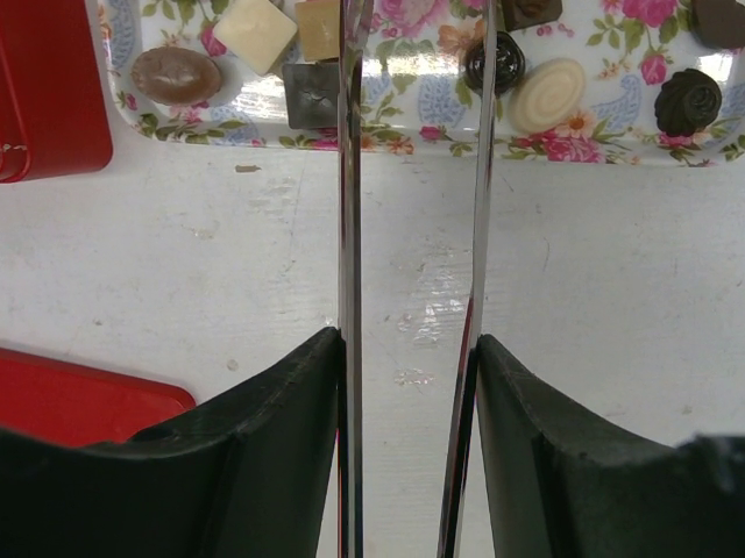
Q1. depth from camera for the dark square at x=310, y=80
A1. 8.6 in

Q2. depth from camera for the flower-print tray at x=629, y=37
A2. 8.9 in

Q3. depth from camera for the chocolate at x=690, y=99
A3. 8.7 in

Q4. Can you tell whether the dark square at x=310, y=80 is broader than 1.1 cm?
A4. yep

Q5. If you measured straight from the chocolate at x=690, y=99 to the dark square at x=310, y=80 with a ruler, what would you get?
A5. 6.6 in

